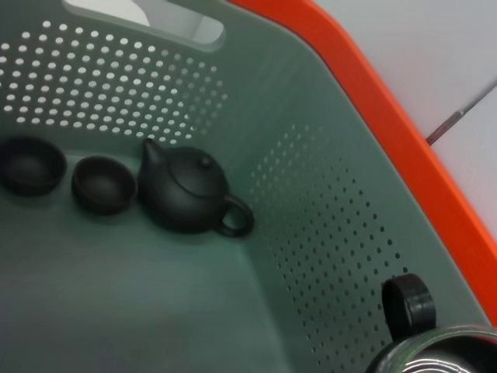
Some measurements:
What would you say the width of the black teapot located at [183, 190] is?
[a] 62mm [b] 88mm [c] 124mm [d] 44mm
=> b
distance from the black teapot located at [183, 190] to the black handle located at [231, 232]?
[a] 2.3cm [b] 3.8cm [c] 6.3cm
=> c
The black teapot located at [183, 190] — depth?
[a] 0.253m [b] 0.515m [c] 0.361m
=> c
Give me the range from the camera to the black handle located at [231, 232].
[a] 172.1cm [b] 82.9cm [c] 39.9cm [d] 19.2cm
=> c
